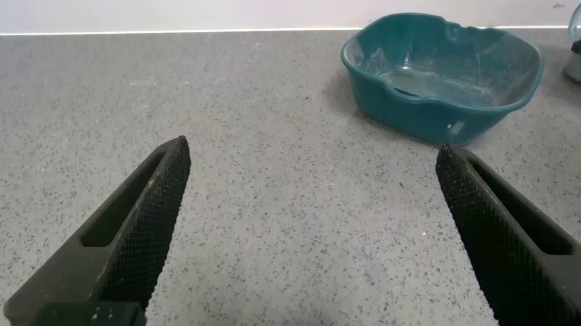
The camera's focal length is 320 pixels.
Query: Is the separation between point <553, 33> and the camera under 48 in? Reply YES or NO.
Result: YES
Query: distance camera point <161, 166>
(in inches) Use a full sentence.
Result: Point <161, 166> lies at roughly 4.1 in from the camera.
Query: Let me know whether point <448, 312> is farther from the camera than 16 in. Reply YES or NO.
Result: NO
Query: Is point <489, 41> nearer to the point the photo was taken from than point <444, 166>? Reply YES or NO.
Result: NO
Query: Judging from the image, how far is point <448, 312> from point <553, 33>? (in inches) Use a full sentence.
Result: The distance of point <448, 312> from point <553, 33> is about 23.5 in.
